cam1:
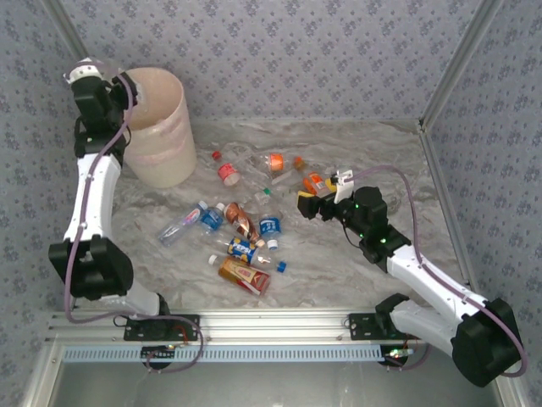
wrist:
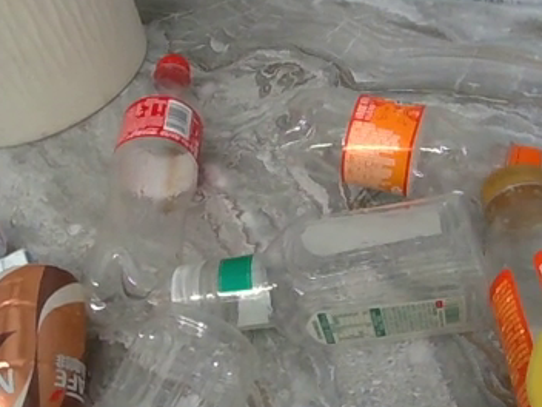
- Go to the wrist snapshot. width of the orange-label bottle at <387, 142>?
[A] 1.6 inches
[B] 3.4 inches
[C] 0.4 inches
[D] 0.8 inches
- [A]
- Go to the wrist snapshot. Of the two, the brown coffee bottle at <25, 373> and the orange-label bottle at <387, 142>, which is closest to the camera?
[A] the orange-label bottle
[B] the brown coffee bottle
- [B]
